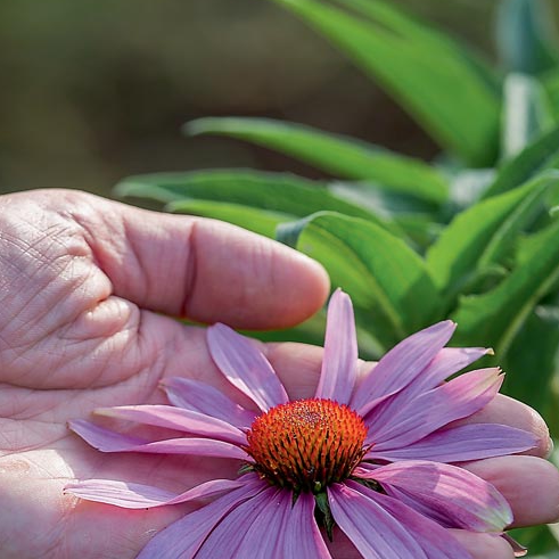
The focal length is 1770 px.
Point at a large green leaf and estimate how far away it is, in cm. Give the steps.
Position in the image: (244, 192)
Opposite edges: (118, 183), (396, 229)
Apparent size = sqrt((396 - 118)^2 + (229 - 183)^2) = 282 px
Real size ≈ 8.0 cm
Distance = focal length * real size / apparent size = 1770 * 8.0 / 282 = 50.2 cm
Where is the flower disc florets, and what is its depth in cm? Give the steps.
Position in the image: (306, 444)
Opposite edges: (247, 451), (366, 437)
Apparent size = sqrt((366 - 247)^2 + (451 - 437)^2) = 120 px
Real size ≈ 2.9 cm
Distance = focal length * real size / apparent size = 1770 * 2.9 / 120 = 42.8 cm
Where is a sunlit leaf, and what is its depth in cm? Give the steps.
Position in the image: (333, 153)
Opposite edges: (191, 123), (446, 185)
Apparent size = sqrt((446 - 191)^2 + (185 - 123)^2) = 262 px
Real size ≈ 8.3 cm
Distance = focal length * real size / apparent size = 1770 * 8.3 / 262 = 56.1 cm
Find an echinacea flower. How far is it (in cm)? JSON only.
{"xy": [312, 485], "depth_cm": 43.4}
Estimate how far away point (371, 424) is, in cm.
45.3
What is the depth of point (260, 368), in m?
0.477
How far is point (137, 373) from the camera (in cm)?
49.9
